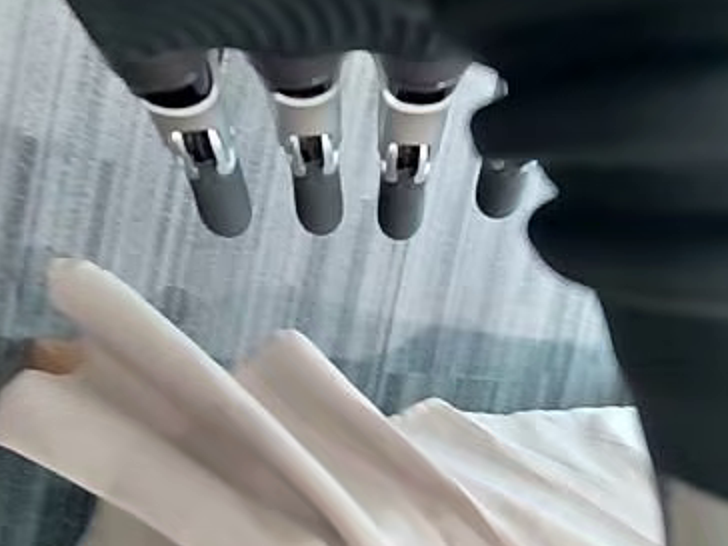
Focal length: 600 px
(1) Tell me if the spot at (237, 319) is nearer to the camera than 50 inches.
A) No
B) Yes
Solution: B)
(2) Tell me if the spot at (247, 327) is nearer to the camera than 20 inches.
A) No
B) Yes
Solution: A)
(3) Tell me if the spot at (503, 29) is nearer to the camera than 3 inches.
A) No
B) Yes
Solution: B)
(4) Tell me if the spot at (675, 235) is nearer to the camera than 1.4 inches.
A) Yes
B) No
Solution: B)
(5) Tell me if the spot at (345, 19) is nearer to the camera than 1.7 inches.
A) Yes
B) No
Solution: B)
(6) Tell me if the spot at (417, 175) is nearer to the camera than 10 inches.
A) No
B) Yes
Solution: B)
